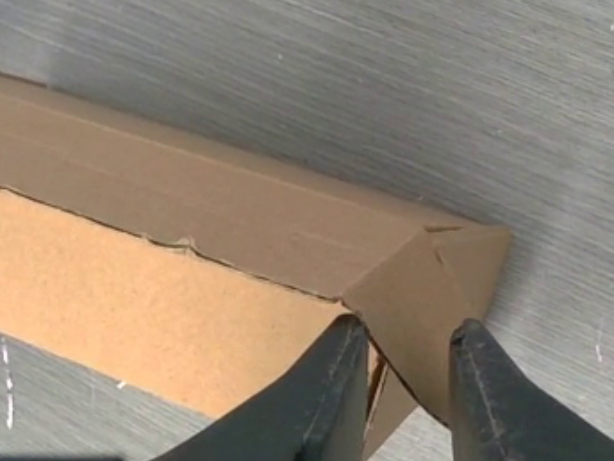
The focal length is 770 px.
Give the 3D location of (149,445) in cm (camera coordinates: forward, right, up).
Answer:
(41.4, -8.0, -11.2)

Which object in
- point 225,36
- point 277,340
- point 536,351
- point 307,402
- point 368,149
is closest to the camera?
point 307,402

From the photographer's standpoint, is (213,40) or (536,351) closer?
(536,351)

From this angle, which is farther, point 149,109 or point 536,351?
point 149,109

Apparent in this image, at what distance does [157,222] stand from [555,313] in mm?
209

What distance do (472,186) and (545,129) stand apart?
44mm

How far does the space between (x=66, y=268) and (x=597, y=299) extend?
23.3 cm

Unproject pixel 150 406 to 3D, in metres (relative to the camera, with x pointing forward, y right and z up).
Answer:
(0.415, -0.079, -0.091)

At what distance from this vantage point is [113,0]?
0.432 metres

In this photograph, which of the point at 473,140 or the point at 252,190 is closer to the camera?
the point at 252,190

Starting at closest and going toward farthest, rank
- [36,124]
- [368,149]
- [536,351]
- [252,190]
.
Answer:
1. [252,190]
2. [36,124]
3. [536,351]
4. [368,149]

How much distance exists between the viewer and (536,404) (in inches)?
3.65

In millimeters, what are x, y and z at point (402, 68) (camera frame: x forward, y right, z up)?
(376, 48, 79)

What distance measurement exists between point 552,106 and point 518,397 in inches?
11.06

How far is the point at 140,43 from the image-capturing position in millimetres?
425

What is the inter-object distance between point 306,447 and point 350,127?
310 millimetres

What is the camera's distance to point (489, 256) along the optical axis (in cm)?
32.7

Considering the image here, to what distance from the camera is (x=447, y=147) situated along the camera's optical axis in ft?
1.203

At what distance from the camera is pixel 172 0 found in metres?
0.420

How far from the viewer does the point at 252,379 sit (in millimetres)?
199

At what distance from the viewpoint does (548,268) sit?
34.8 cm

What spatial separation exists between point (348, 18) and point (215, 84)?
78mm

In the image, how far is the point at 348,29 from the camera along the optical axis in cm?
38.6
